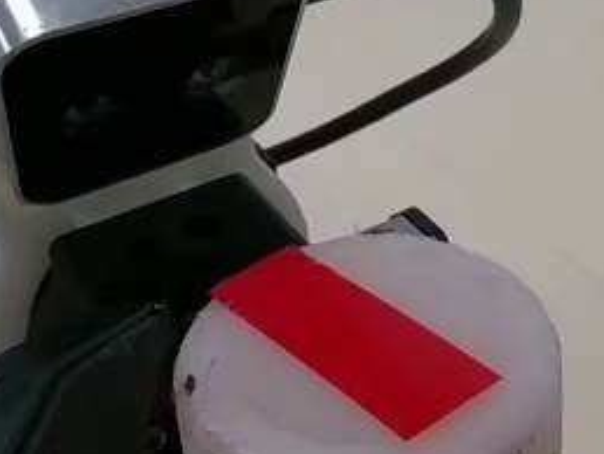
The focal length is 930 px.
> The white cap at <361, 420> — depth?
9.1 cm
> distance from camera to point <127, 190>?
14.9 cm
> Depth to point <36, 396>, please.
7.6 cm
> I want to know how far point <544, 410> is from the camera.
9.2 cm
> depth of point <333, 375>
9.7 cm
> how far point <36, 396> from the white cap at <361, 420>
3.2 cm
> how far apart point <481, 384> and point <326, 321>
2.0 cm
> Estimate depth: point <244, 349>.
10.3 cm
